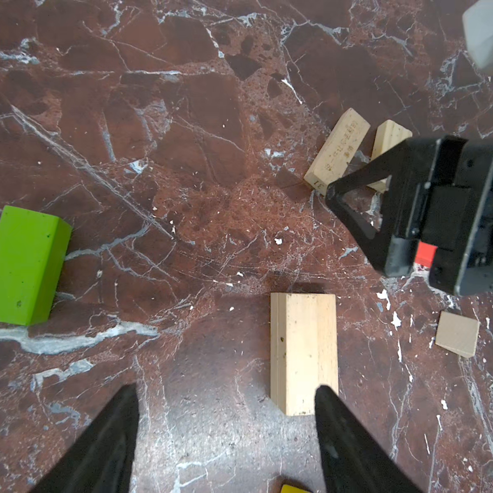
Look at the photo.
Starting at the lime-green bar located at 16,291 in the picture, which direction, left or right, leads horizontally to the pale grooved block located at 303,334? right
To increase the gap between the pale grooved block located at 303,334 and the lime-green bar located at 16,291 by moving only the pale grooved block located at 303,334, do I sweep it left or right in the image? right
